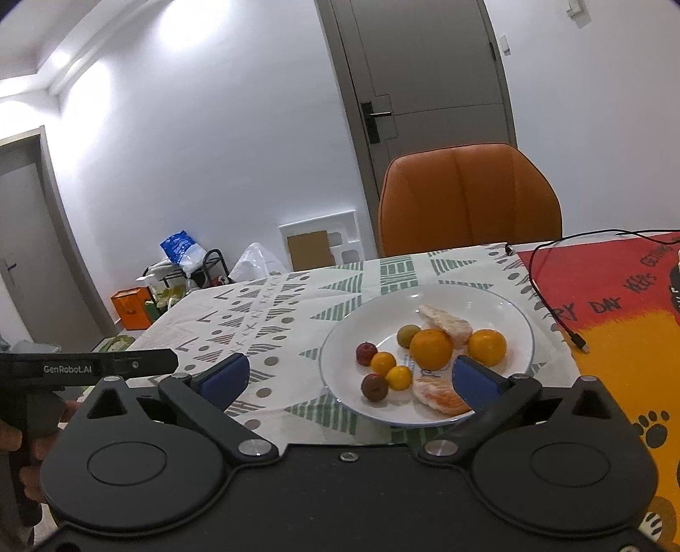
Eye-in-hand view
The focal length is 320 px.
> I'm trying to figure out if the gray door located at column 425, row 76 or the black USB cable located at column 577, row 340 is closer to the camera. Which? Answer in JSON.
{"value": "black USB cable"}
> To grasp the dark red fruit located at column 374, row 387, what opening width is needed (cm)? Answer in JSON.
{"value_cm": 2.4}
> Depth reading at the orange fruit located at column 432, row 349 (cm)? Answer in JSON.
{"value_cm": 28.4}
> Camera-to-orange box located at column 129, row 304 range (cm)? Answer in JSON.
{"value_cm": 214.8}
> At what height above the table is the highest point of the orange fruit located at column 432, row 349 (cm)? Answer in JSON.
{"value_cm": 4.2}
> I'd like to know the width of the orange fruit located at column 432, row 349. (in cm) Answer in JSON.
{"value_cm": 4.0}
